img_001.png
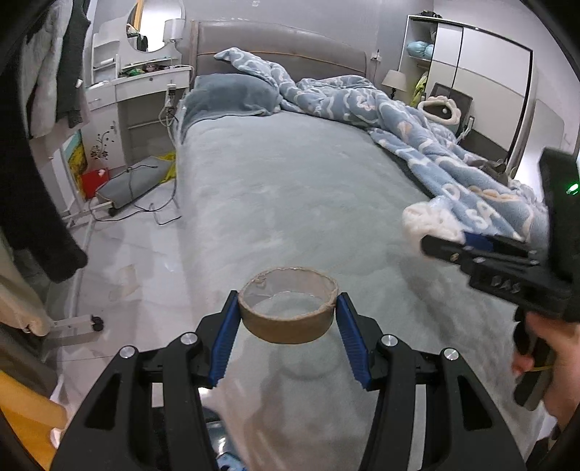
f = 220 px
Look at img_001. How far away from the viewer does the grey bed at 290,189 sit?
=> 0.335 meters
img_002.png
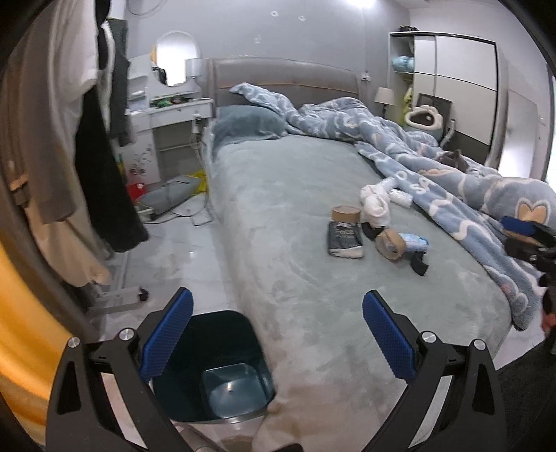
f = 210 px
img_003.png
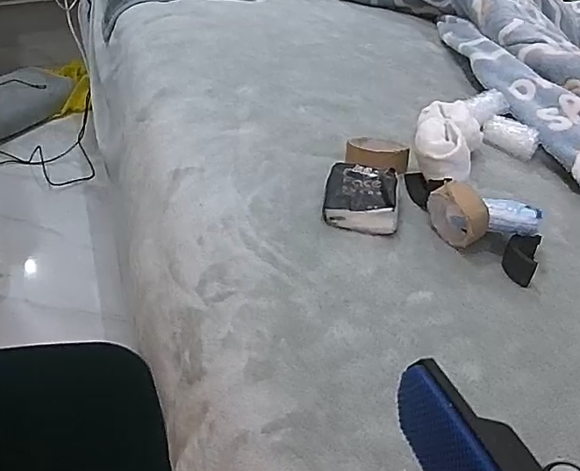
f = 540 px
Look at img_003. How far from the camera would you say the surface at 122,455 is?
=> 0.564 meters
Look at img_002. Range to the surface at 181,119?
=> 1.311 meters
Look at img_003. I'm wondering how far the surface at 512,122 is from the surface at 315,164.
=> 0.239 meters
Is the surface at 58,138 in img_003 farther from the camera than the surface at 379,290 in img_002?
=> yep
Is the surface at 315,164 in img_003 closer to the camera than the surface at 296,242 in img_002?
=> nope
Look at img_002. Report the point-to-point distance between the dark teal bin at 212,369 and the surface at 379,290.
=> 0.536 meters
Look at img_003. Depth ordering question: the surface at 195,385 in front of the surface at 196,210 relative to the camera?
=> yep
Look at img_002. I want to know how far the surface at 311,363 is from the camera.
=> 0.198 meters
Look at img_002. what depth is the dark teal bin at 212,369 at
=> 0.517 meters
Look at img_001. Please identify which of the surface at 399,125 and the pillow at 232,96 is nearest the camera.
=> the surface at 399,125
